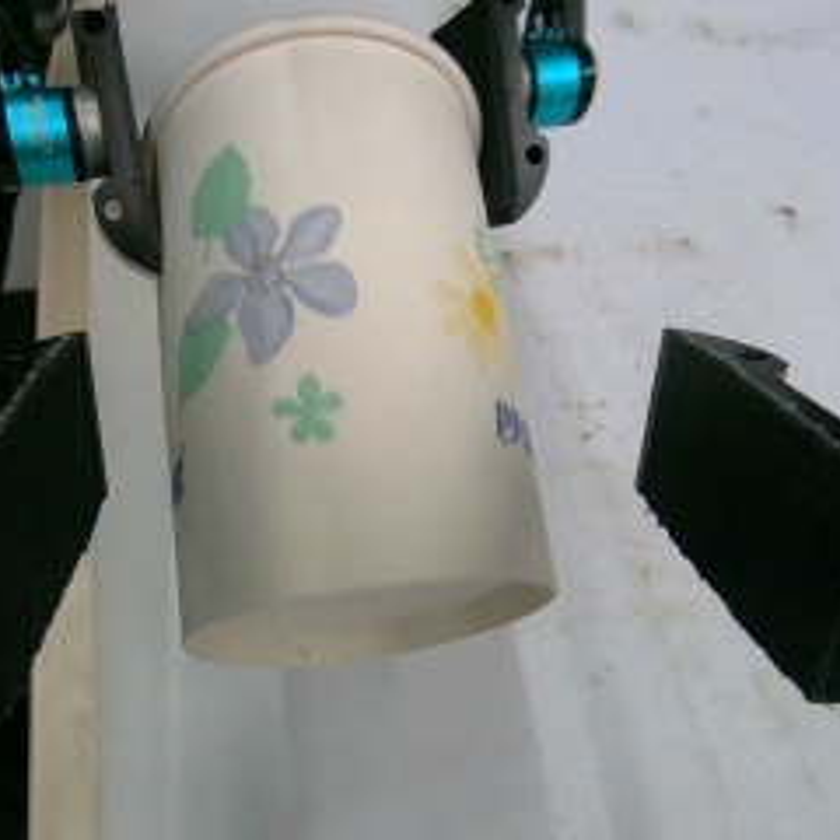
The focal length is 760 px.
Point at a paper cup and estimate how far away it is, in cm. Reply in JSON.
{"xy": [358, 512], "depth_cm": 8.2}
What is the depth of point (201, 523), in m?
0.09
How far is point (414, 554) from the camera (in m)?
0.08
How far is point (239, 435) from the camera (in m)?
0.09
